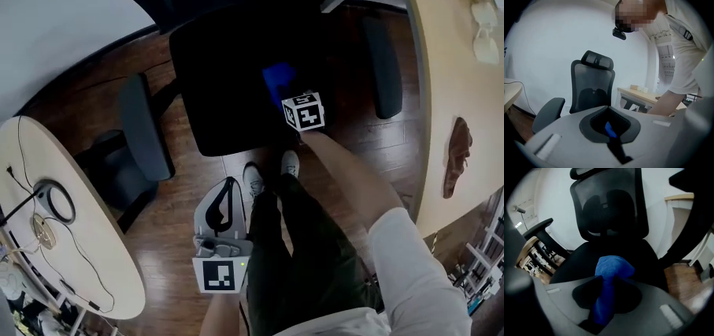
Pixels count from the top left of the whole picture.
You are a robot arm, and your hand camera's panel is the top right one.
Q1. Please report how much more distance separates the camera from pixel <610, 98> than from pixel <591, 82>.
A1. 11.0 cm

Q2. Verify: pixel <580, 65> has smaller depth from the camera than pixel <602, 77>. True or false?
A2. true

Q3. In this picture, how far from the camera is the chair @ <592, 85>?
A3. 46.4 cm

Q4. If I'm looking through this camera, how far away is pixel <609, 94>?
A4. 55.8 cm

